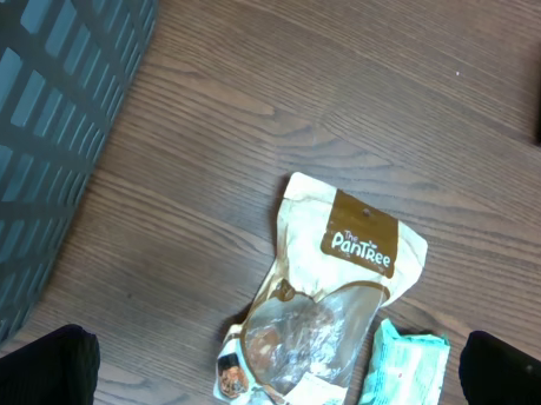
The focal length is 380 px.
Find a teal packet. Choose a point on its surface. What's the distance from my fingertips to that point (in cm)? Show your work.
Where the fingertips would meet: at (273, 348), depth ≈ 9.5 cm
Teal packet: at (401, 392), depth ≈ 35.8 cm
Ahead = object depth - fingertip depth = 35.8 - 9.5 = 26.3 cm
Right of the fingertips ≈ 11.8 cm
Down from the fingertips ≈ 13.5 cm
Distance = √(ahead² + right² + down²) = √(26.3² + 11.8² + 13.5²) = 31.8 cm
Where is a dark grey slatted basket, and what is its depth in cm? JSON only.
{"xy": [17, 72], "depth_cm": 16.5}
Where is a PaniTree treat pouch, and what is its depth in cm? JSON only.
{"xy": [349, 260], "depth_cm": 33.1}
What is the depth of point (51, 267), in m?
0.333
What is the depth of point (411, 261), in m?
0.353
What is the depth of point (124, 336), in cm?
35.1
